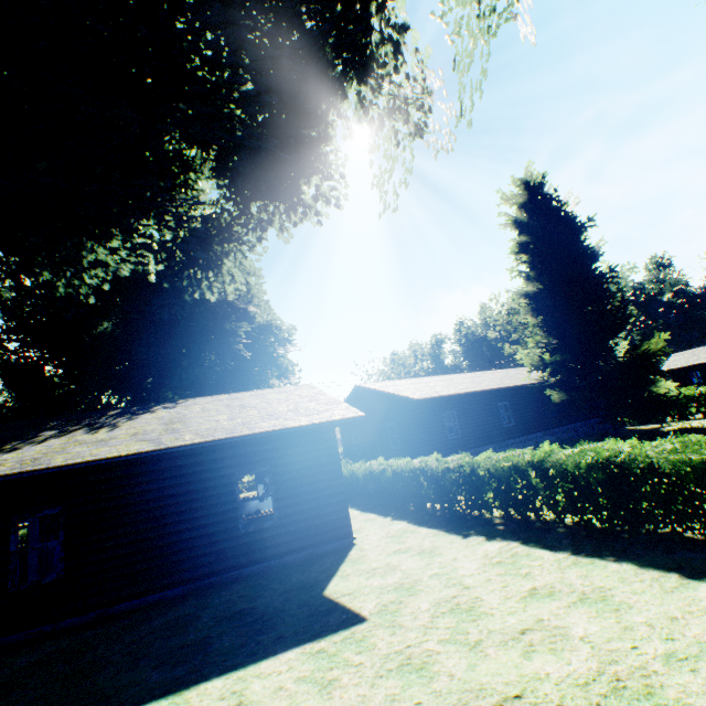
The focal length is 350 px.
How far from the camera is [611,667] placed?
3891mm

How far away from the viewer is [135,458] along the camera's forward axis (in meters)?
8.52

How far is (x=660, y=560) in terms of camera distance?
602cm

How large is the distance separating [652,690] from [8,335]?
35372mm

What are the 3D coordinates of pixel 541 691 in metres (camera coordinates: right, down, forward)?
(2.00, 3.60, 3.76)

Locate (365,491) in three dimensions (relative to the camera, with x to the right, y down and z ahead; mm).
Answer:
(612, 6679, 17031)

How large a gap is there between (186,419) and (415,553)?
7778mm

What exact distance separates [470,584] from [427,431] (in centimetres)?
1425

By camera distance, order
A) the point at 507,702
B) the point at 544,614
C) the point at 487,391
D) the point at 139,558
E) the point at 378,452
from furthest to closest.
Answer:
the point at 378,452, the point at 487,391, the point at 139,558, the point at 544,614, the point at 507,702

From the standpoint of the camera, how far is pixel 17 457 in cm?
859

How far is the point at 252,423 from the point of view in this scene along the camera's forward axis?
10195mm

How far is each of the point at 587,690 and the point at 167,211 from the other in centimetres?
840

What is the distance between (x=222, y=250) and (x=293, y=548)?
868 centimetres

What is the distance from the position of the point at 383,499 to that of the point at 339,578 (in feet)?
25.8

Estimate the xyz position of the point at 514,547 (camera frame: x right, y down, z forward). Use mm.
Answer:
(3586, 4320, 7832)

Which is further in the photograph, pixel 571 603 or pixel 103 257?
pixel 103 257

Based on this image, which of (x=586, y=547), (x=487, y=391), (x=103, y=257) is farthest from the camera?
(x=487, y=391)

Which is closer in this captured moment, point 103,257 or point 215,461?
point 215,461

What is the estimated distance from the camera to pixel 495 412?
931 inches

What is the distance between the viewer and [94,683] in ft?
18.3

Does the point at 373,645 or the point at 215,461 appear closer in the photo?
the point at 373,645

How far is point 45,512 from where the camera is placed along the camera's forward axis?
8.52 metres

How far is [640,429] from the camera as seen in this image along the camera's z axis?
24.9 metres
